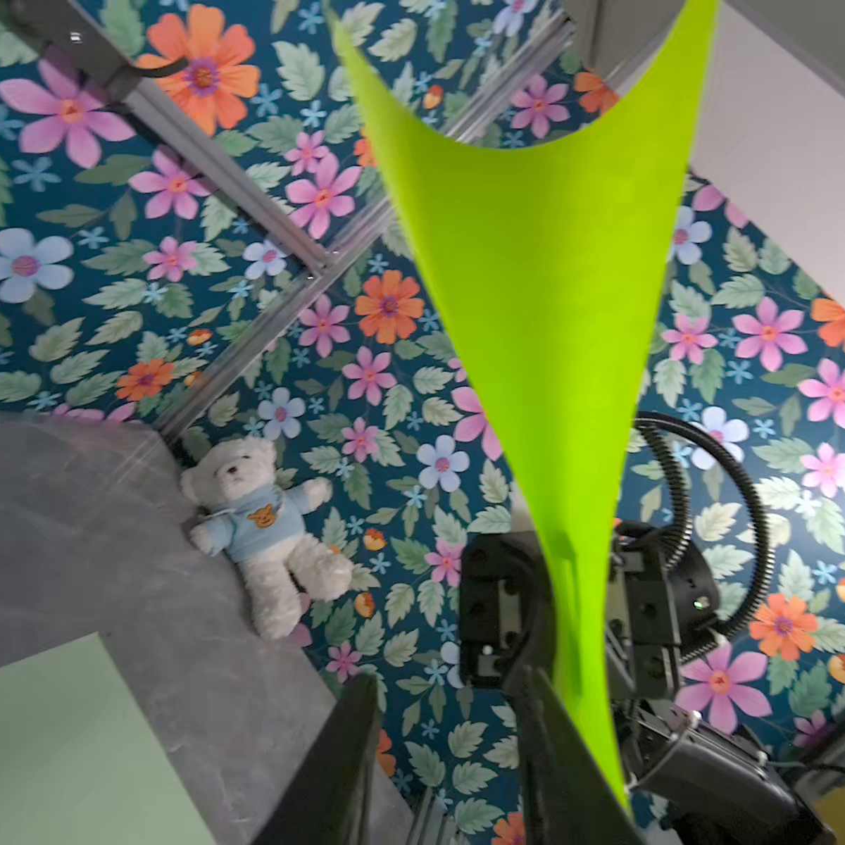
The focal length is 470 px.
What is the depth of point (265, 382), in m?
0.865
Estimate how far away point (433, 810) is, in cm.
74.8
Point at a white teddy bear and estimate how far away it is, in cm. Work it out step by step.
Position in the image: (254, 523)
Endpoints: (213, 447), (325, 599)
Span in the image = sqrt((325 - 213)^2 + (599 - 447)^2) = 189 px
Physical span: about 29.7 cm
Depth = focal length * physical span / span in the image = 470 * 29.7 / 189 = 73.9 cm
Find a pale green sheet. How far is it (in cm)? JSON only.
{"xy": [20, 758], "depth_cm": 38.2}
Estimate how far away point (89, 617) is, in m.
0.510
